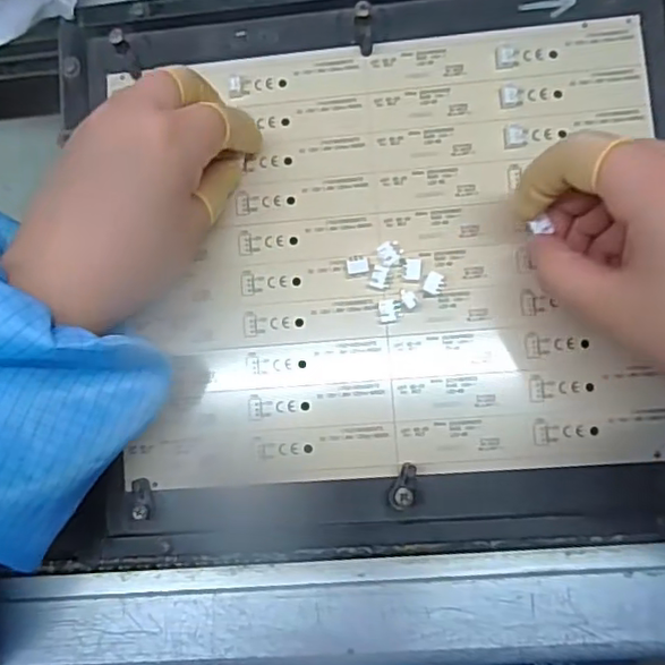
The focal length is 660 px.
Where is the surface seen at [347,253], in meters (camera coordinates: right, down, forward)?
(0.006, -0.038, 0.325)

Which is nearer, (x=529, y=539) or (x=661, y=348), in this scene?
(x=661, y=348)

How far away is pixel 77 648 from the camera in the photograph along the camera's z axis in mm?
287

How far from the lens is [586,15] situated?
1.135 ft

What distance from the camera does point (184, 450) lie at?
313 millimetres

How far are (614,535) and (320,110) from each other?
243mm

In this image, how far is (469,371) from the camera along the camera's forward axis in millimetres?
320

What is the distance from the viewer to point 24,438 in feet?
0.775

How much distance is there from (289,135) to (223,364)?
4.65 inches

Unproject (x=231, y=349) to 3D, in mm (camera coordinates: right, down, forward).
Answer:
(-49, 9, 319)

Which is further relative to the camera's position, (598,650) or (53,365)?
(598,650)

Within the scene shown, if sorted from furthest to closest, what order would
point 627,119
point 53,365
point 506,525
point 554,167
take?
1. point 627,119
2. point 506,525
3. point 554,167
4. point 53,365

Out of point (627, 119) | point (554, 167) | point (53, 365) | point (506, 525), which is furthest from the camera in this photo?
point (627, 119)

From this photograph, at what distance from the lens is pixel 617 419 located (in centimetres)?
31.7

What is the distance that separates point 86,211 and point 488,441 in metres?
0.204

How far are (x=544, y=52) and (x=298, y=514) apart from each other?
253 mm

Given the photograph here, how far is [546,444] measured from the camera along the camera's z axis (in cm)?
31.6

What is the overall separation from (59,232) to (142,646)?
0.187m

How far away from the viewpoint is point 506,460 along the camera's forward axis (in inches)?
12.36

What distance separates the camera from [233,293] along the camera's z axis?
1.055 feet

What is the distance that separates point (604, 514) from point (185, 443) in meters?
0.196

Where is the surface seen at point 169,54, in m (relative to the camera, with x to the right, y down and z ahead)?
(-0.083, -0.140, 0.337)

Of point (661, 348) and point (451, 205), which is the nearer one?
point (661, 348)
